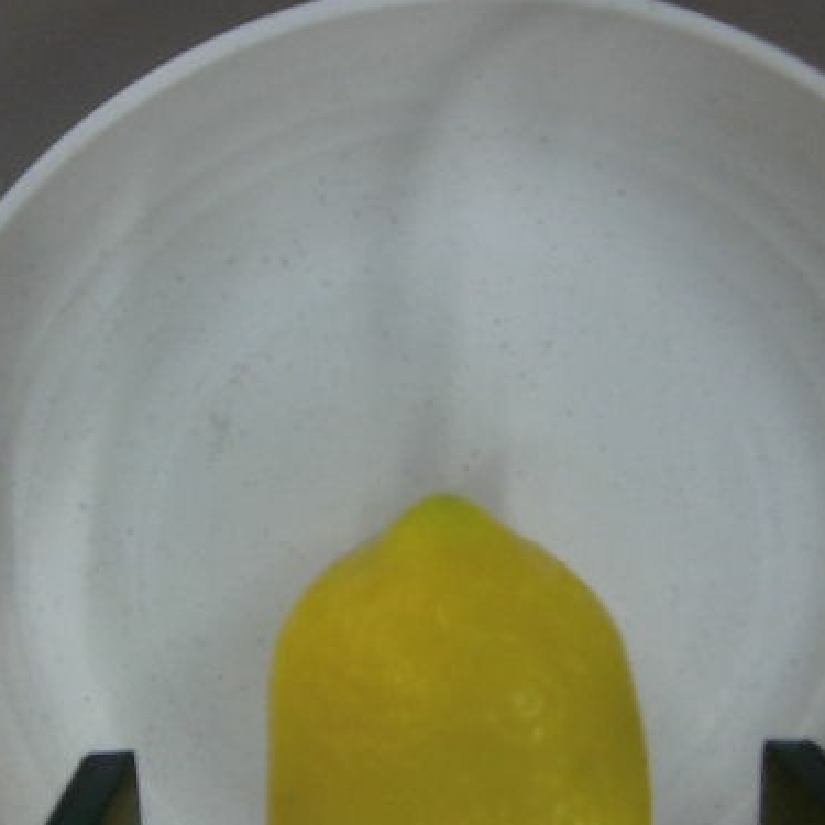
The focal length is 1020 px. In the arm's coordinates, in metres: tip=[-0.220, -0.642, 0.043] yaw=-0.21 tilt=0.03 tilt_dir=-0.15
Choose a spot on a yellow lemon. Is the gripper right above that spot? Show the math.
Yellow lemon: pixel (458, 751)
Going straight down, the gripper lands at: (442, 768)
Offset right in the picture ~ 0.000 m
Offset up in the picture ~ 0.012 m
Picture right, in the arm's axes = (cos(yaw), sin(yaw)) = (cos(-0.21), sin(-0.21)) = (0.978, -0.208)
Picture up, in the arm's axes = (-sin(yaw), cos(yaw)) = (0.208, 0.978)
Move = offset right * picture right + offset up * picture up = 0.000 * (0.978, -0.208) + 0.012 * (0.208, 0.978) = (0.002, 0.012) m
Target = tip + move = (-0.220, -0.642) + (0.002, 0.012) = (-0.218, -0.630) m
Length of the move = sqrt(0.002**2 + 0.012**2) = 0.012 m
Lined up (within 0.02 m)? 0.012 < 0.02, so yes
